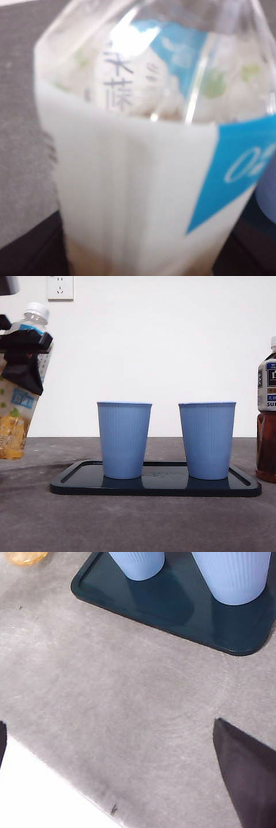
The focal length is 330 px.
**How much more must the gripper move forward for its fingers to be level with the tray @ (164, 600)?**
11.3 inches.

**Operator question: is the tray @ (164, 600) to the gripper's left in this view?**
No.

